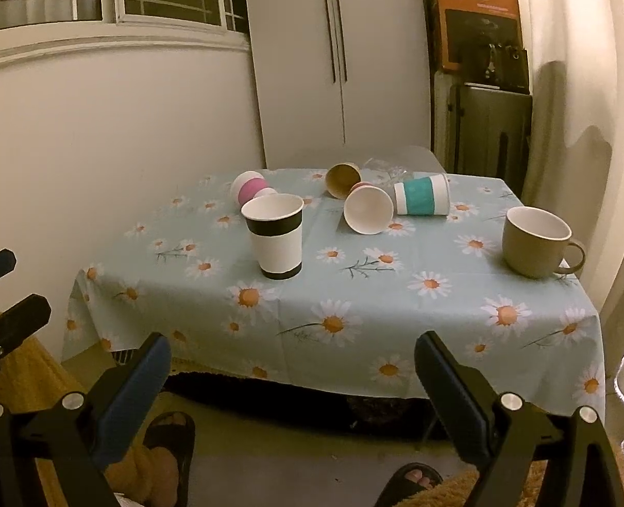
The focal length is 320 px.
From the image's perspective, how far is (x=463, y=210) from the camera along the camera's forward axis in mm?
529

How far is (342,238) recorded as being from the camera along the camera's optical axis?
47.1 centimetres

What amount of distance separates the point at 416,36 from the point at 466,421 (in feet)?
5.980

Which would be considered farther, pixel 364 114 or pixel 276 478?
pixel 364 114

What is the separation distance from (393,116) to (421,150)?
708mm

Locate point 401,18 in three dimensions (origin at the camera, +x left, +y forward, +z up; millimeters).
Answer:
(-504, 1295, 1248)

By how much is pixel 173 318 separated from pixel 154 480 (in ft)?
1.077

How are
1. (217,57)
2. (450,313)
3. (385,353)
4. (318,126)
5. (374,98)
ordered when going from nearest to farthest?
(450,313) < (385,353) < (217,57) < (374,98) < (318,126)

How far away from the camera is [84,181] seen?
70.7 centimetres

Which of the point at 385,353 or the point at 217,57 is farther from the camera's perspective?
the point at 217,57

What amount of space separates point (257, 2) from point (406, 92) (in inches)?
39.89

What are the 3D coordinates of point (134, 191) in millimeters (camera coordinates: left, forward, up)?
(591, 923, 207)

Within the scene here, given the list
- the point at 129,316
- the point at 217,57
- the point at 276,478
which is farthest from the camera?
the point at 217,57

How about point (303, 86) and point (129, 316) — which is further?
point (303, 86)

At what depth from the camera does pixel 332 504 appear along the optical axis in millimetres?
457

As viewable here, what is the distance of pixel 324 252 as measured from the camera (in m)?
0.443

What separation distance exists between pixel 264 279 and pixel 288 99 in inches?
63.01

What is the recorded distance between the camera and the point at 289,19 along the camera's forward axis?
4.682 ft

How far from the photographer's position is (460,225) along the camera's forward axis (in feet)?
1.578

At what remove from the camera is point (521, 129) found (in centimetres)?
102.0

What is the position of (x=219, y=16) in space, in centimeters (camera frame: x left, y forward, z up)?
(46.0, 125.1, 123.9)

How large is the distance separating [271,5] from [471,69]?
1.155 meters

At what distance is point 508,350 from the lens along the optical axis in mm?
309
